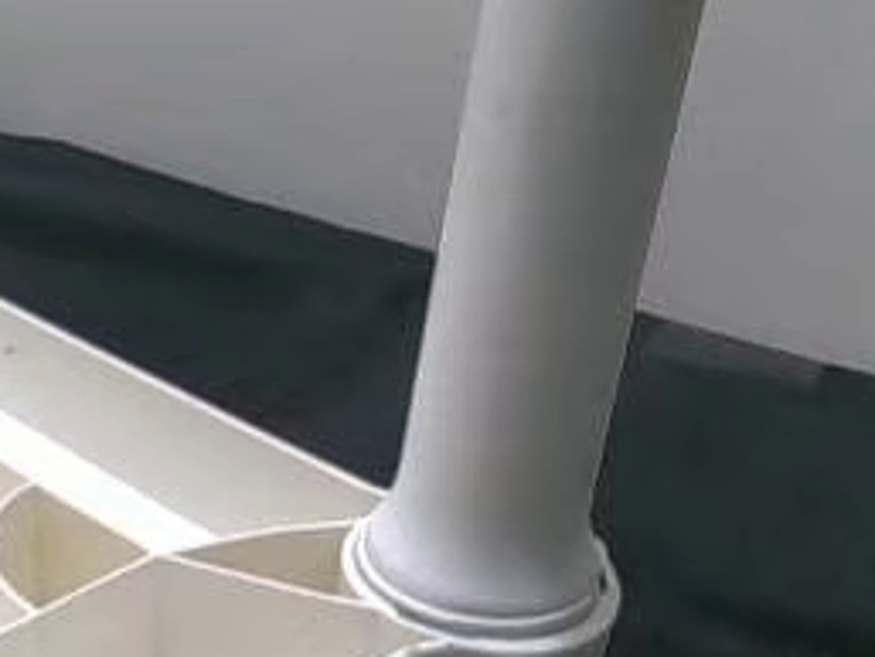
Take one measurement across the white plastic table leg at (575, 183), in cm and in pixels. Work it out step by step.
Real size ~ 3.7 cm
Endpoints: (456, 157), (656, 202)
Size in the image = sqrt((656 - 456)**2 + (202 - 157)**2) = 205 px
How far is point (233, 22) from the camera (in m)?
0.600
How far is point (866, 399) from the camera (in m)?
0.505
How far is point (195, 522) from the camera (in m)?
0.361
